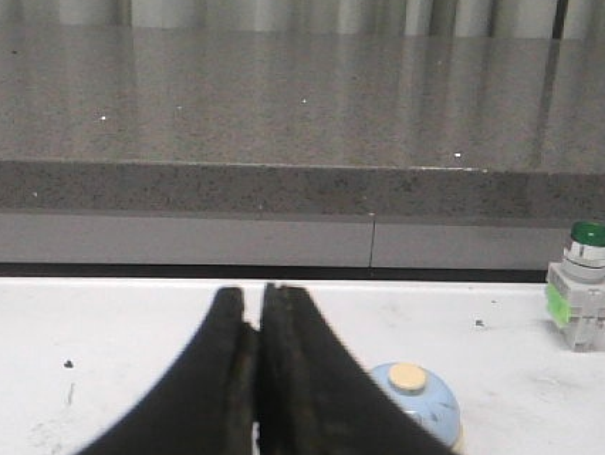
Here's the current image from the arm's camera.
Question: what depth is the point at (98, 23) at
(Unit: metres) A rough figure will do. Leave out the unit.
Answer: 1.06

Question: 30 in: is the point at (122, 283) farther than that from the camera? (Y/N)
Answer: N.

